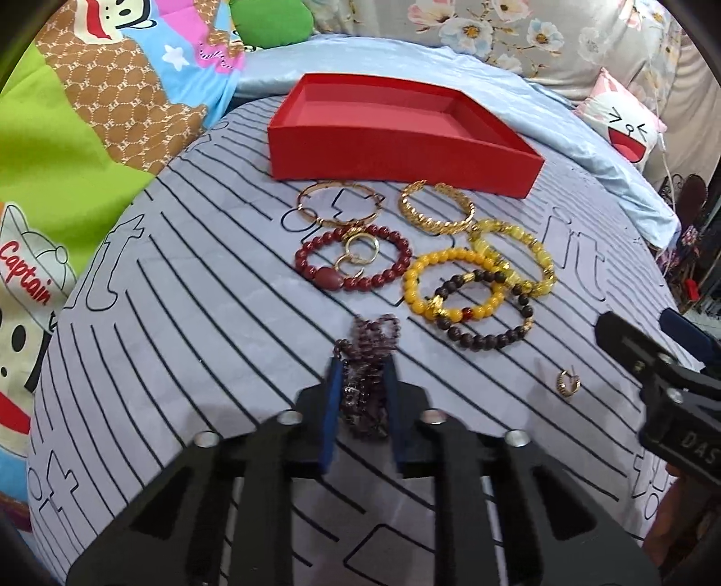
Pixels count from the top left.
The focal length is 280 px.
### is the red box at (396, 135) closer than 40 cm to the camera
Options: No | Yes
Yes

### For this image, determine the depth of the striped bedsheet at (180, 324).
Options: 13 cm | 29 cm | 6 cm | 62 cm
13 cm

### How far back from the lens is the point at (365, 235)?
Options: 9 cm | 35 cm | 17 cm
17 cm

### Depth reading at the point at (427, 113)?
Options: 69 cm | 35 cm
35 cm

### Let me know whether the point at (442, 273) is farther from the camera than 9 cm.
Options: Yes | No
Yes

